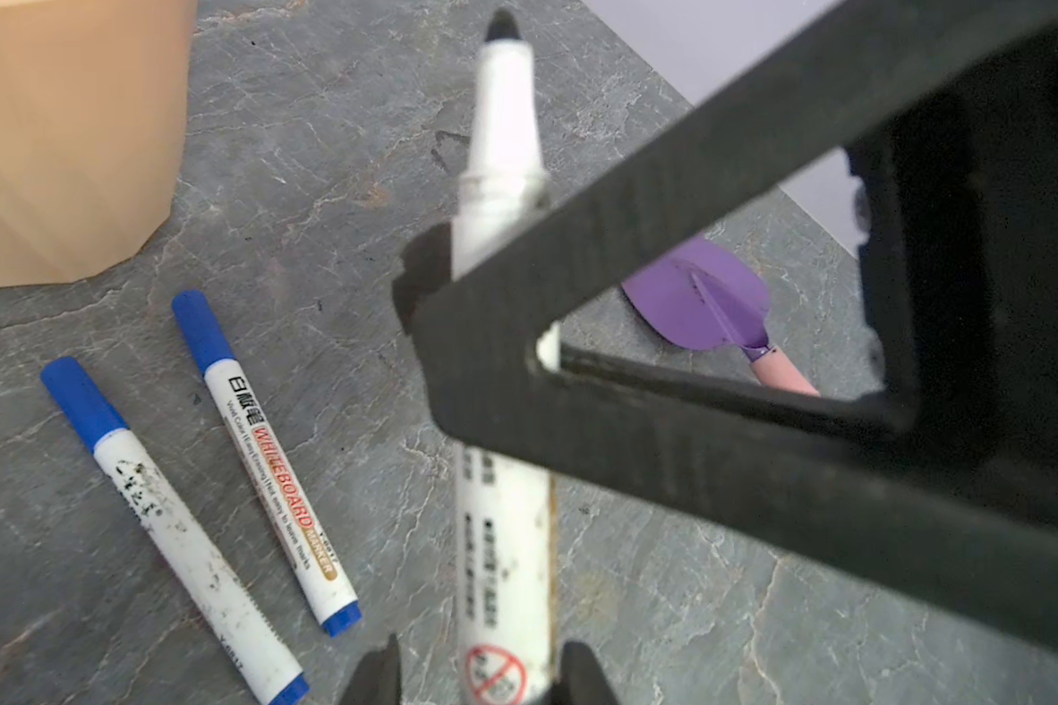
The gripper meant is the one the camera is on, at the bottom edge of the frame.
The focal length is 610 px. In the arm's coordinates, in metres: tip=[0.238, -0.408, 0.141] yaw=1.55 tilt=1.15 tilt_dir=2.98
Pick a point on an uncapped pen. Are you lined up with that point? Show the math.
Uncapped pen: pixel (504, 539)
Where the gripper would land if it went straight down: (460, 691)
Error right in the picture ≈ -0.005 m (as if seen from straight overhead; perspective puts the point's pixel right of the landing spot)
Error up in the picture ≈ 0.009 m
Picture right, in the arm's axes = (cos(yaw), sin(yaw)) = (cos(1.55), sin(1.55)) = (0.021, 1.000)
Picture up, in the arm's axes = (-sin(yaw), cos(yaw)) = (-1.000, 0.021)
Move = error right * picture right + error up * picture up = -0.005 * (0.021, 1.000) + 0.009 * (-1.000, 0.021) = (-0.009, -0.005) m
Goal = tip + move = (0.238, -0.408) + (-0.009, -0.005) = (0.229, -0.413) m
Distance to move = sqrt((-0.009)^2 + (-0.005)^2) = 0.010 m
Lined up (within 0.02 m)? 0.010 < 0.02, so yes
